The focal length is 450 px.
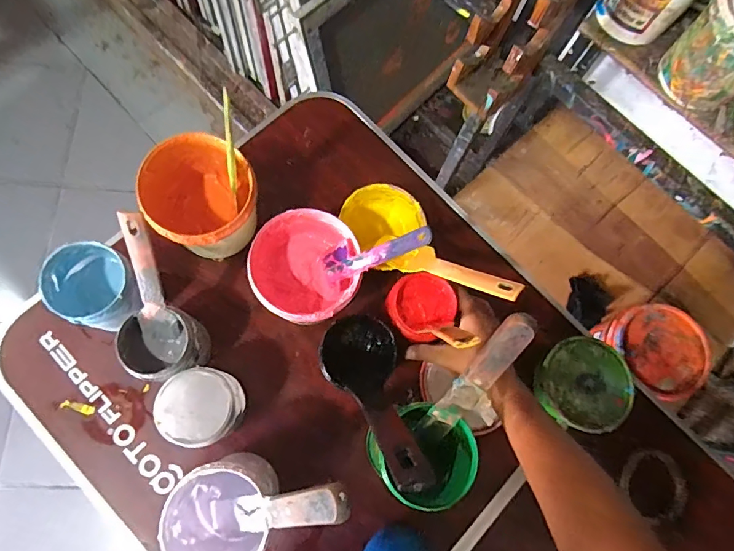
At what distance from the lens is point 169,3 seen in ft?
4.238

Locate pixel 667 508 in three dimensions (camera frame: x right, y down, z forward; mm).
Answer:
(376, 291, 567)

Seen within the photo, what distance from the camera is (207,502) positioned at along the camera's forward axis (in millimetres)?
531

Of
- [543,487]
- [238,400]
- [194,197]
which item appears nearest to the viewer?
[543,487]

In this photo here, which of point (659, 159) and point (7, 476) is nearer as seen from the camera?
point (659, 159)

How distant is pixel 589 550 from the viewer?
32.6 centimetres

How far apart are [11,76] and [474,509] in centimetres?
162.2

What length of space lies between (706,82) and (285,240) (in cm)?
58.7

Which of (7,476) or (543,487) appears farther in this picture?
(7,476)

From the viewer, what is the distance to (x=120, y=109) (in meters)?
1.349

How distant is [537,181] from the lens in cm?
126.1

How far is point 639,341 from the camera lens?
3.294 feet

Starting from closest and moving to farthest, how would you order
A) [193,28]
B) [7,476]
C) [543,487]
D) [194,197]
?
[543,487]
[194,197]
[7,476]
[193,28]

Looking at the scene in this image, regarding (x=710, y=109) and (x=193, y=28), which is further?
(x=193, y=28)

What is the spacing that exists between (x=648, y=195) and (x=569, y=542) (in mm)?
1211

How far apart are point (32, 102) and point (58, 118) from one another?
8.1cm

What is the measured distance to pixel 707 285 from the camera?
127.4 cm

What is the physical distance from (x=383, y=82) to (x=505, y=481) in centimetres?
97.2

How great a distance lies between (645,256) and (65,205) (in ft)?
5.373

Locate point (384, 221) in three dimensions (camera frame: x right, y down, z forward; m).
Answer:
(0.024, -0.076, 0.631)

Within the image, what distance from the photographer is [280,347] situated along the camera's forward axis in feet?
1.955

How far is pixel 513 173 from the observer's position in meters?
1.264

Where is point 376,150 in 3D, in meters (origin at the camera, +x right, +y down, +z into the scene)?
(0.014, -0.184, 0.669)
